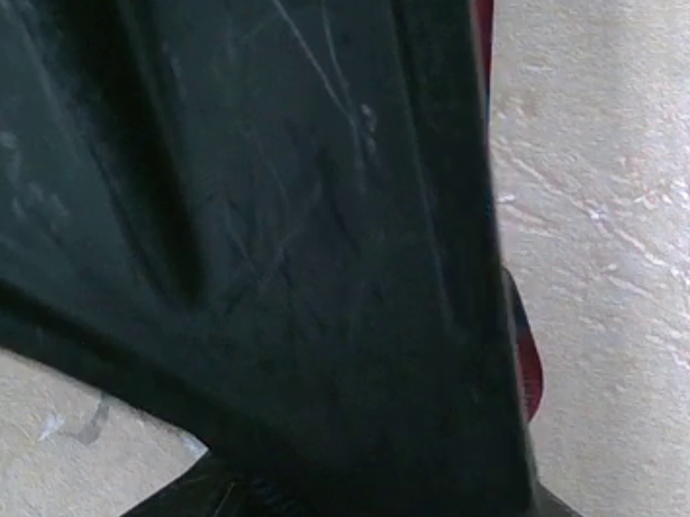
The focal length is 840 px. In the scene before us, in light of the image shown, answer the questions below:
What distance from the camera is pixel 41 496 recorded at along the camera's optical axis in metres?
0.16

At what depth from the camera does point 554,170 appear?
0.15m

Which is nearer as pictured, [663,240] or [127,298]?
[127,298]

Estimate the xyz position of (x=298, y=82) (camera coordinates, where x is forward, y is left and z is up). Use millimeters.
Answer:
(64, 3, 13)

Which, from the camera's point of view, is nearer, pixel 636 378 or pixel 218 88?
pixel 218 88

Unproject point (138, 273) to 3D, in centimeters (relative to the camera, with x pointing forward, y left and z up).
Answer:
(6.8, 1.6, -0.1)

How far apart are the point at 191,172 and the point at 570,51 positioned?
0.11 meters

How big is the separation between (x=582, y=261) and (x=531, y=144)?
2.4 centimetres

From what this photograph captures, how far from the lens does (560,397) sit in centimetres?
15.1

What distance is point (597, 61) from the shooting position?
15.6 cm

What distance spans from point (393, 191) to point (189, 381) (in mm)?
24

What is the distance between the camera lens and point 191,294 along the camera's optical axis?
69 mm

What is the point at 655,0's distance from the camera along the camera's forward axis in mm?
156

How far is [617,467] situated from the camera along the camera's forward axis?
14.9 centimetres

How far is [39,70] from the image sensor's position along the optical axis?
0.06m

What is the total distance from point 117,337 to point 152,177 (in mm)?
14

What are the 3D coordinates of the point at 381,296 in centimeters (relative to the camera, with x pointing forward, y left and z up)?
(7.0, -0.3, -0.3)

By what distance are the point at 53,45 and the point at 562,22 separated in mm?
117

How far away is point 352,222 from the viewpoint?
0.221 ft

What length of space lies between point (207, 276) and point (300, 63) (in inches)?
0.74
